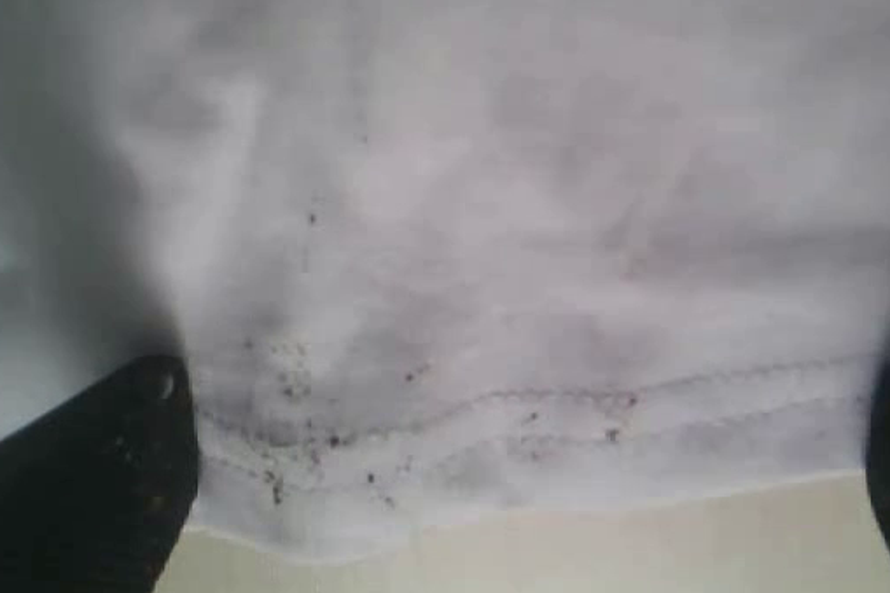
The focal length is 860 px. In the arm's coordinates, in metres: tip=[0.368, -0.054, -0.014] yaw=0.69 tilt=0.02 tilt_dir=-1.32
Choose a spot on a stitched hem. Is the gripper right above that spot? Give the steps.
Stitched hem: pixel (539, 439)
Spot straight below the gripper: (529, 414)
Gap right in the picture ≈ 0.001 m
Gap up in the picture ≈ -0.002 m
Picture right, in the arm's axes = (cos(yaw), sin(yaw)) = (cos(0.69), sin(0.69)) = (0.771, 0.637)
Picture up, in the arm's axes = (-sin(yaw), cos(yaw)) = (-0.637, 0.771)
Move = gap right × picture right + gap up × picture up = 0.001 × (0.771, 0.637) + (-0.002) × (-0.637, 0.771) = (0.002, -0.001) m
Goal = tip + move = (0.368, -0.054) + (0.002, -0.001) = (0.370, -0.055) m
Length of the move = √(0.002² + (-0.001)²) = 0.002 m
Lined up (within 0.02 m)? 0.002 < 0.02, so yes
